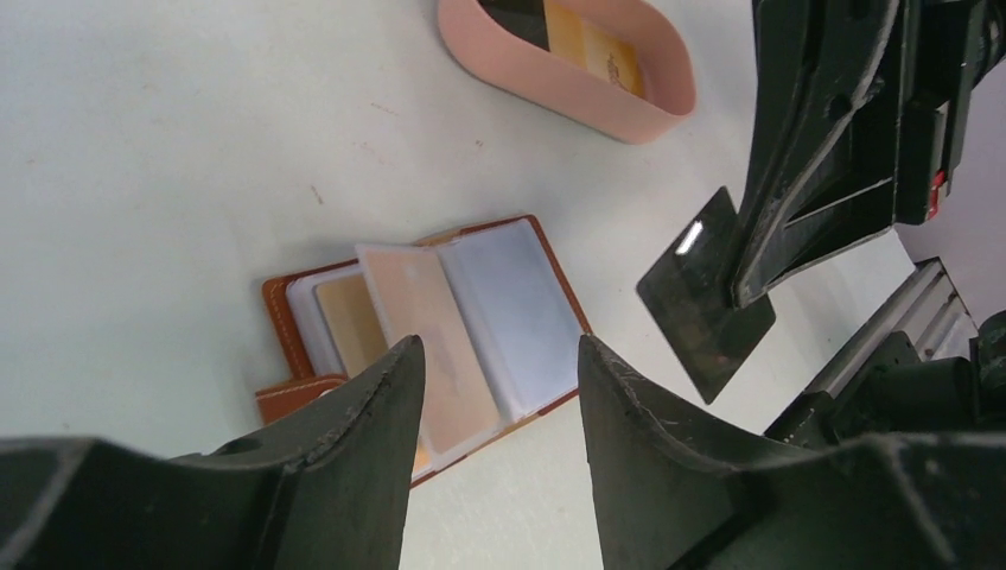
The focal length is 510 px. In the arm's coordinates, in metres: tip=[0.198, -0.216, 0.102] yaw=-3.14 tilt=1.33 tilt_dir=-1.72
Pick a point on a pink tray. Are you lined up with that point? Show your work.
Pink tray: at (558, 83)
Where the gripper would land if lowered vertically: (389, 401)
Offset right in the image: about 0.077 m
Offset up in the image: about 0.193 m
Image right, in the arm's axes = (cos(yaw), sin(yaw)) = (cos(-3.14), sin(-3.14)) = (-1.000, -0.002)
Image up, in the arm's axes = (-sin(yaw), cos(yaw)) = (0.002, -1.000)
Move = offset right * image right + offset up * image up = 0.077 * (-1.000, -0.002) + 0.193 * (0.002, -1.000) = (-0.077, -0.193) m
Target = tip + move = (0.198, -0.216) + (-0.077, -0.193) = (0.121, -0.409) m
Length of the move = sqrt((-0.077)^2 + (-0.193)^2) = 0.208 m
Lined up (within 0.02 m)? 0.208 >= 0.02, so no
